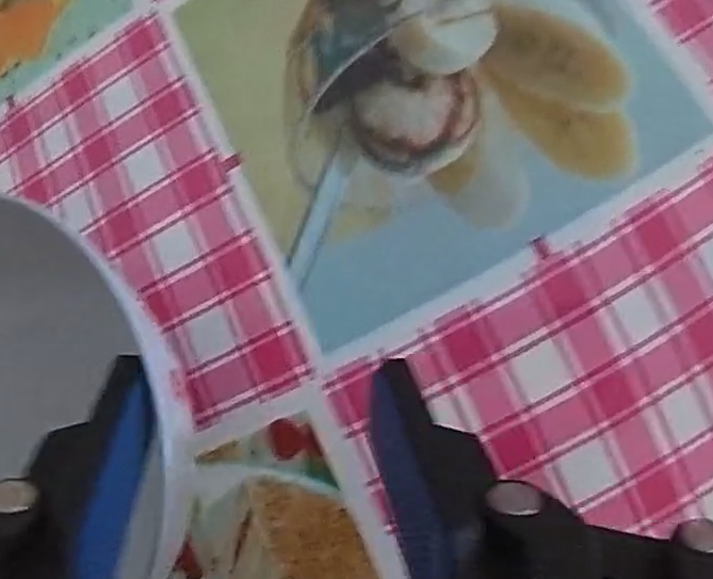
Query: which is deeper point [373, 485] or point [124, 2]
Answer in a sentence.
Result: It's point [124, 2].
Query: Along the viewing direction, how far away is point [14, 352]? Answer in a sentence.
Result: It's roughly 145 mm from the lens.
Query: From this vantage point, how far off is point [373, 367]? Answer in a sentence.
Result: It's 158 mm away.
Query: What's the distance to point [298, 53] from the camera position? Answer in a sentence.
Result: That's 172 mm.
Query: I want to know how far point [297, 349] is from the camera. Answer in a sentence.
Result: That's 162 mm.
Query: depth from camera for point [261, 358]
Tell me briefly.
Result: Estimated at 164 mm.
